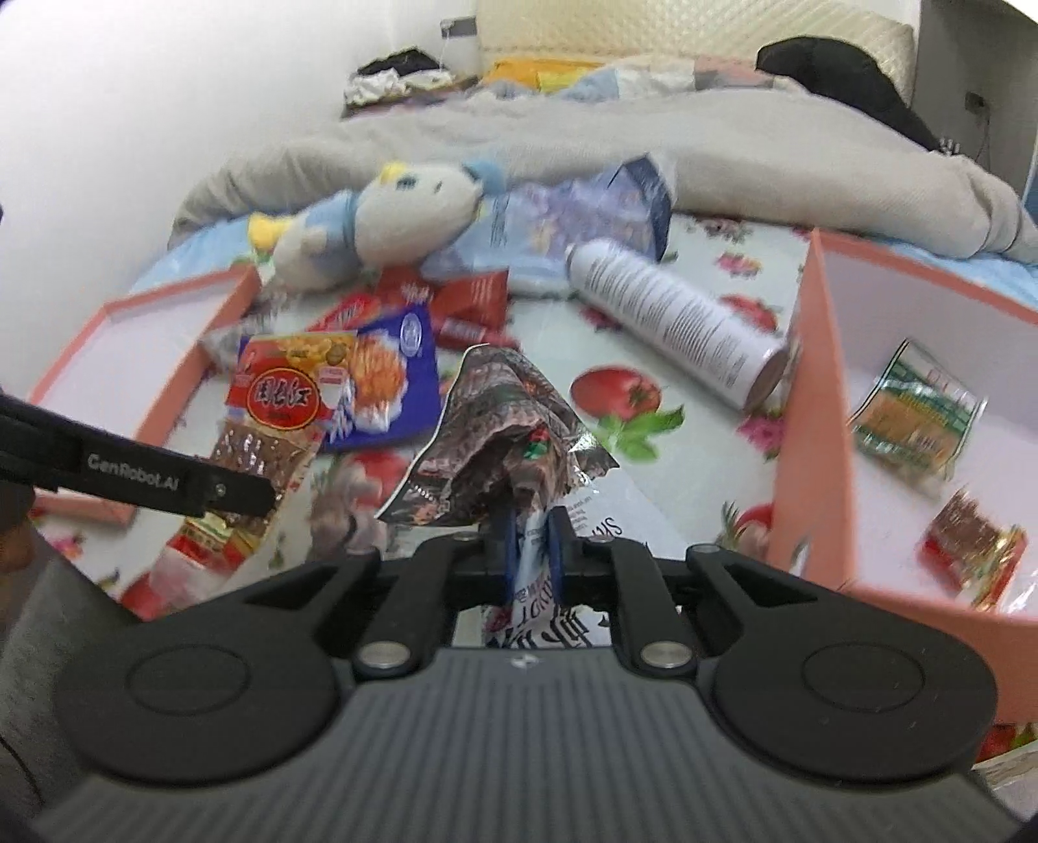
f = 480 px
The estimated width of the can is six centimetres.
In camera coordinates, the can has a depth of thirty-one centimetres.
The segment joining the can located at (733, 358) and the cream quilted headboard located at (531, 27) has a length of one hundred ninety centimetres.
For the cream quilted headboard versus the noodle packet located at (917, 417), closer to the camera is the noodle packet.
